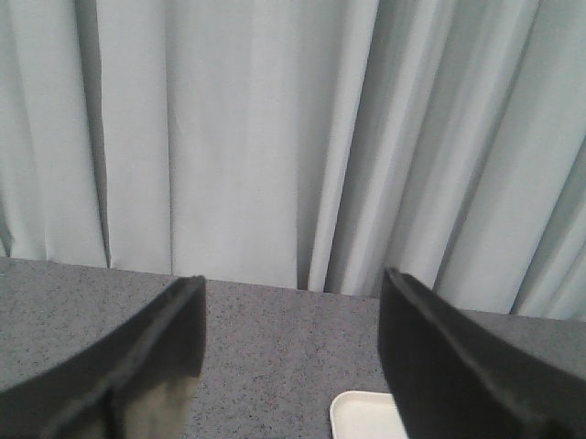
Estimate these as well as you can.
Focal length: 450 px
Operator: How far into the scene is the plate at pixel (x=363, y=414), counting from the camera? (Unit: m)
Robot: About 0.497 metres
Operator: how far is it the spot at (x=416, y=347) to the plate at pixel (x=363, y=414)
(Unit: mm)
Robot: About 455 millimetres
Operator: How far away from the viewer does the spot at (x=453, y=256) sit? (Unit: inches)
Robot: About 29.0 inches
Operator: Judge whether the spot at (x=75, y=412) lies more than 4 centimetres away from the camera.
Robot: Yes
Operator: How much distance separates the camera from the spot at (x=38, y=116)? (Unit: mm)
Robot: About 558 millimetres
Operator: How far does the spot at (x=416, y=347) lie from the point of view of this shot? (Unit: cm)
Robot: About 9.4 centimetres
